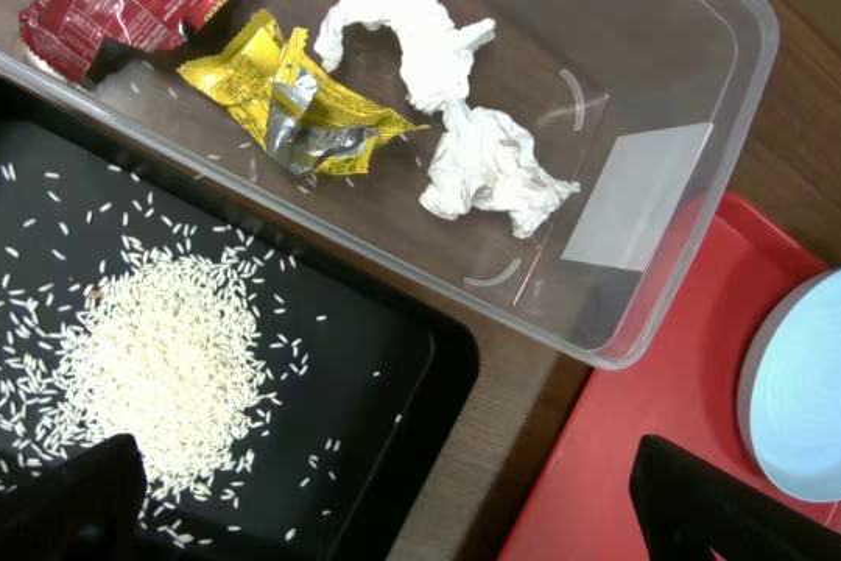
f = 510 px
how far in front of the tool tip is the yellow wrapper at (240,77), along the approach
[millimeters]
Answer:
The forward offset of the yellow wrapper at (240,77) from the gripper's fingertips along the approach axis is 194 mm.
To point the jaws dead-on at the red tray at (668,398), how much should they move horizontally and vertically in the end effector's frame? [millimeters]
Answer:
The alignment correction needed for the red tray at (668,398) in gripper coordinates is 195 mm to the right and 157 mm down.
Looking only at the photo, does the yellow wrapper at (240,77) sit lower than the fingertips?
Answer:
No.
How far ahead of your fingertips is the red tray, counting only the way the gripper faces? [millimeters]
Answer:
In the pointing direction, the distance still to close between the jaws and the red tray is 212 mm.
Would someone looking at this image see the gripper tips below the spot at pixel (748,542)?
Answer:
No.
